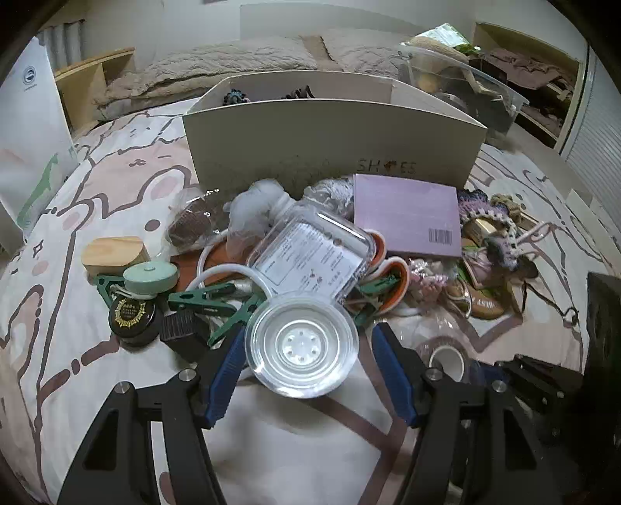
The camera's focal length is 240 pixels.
Q1. How far is the surface at (262, 184) from where the picture was taken?
(1) 0.188 metres
(2) 0.064 metres
(3) 0.110 metres
(4) 0.037 metres
A1. 1

Q2. I want to know how far the surface at (200, 102) is from the camera.
(1) 0.186 metres
(2) 0.290 metres
A2. 1

Q3. Say which is nearer to the lens: the surface at (318, 222) or the surface at (359, 457).
(1) the surface at (359, 457)
(2) the surface at (318, 222)
A3. 1

Q4. How far apart, point to point, are the surface at (326, 317) and the surface at (318, 222)?
(1) 0.010 metres
(2) 0.083 metres
(3) 0.020 metres
(4) 0.041 metres
A4. 2

